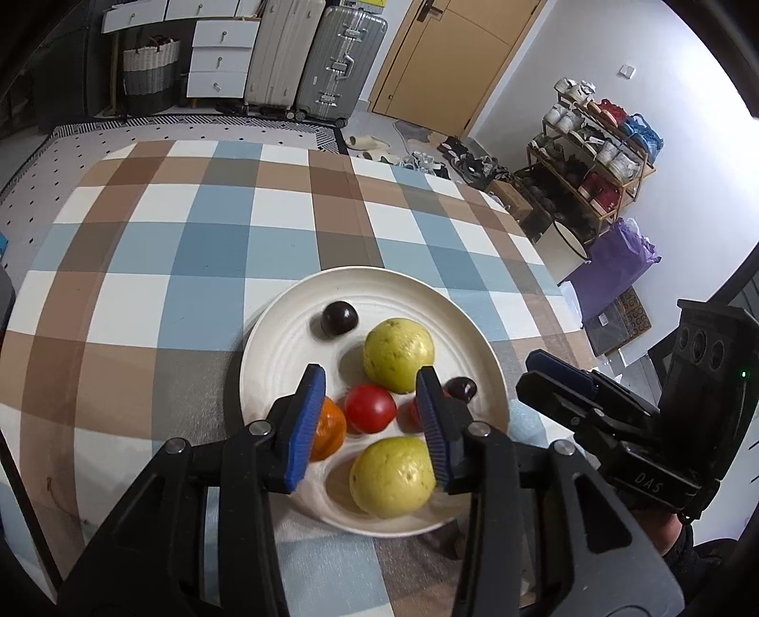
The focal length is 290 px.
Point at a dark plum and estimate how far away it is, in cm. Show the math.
Pixel: (338, 318)
Endpoints: (322, 326), (355, 309)
Apparent size = √((355 − 322)² + (326 − 309)²) = 37 px
Physical size ≈ 2.6 cm
Depth = focal length × physical size ÷ apparent size = 290 × 2.6 ÷ 37 = 20.4 cm
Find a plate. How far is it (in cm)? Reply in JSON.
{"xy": [285, 339], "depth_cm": 19.1}
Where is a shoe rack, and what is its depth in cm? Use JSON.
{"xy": [586, 114], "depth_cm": 101.2}
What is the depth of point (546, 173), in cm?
140.2
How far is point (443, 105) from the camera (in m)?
1.928
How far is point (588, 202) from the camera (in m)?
1.085
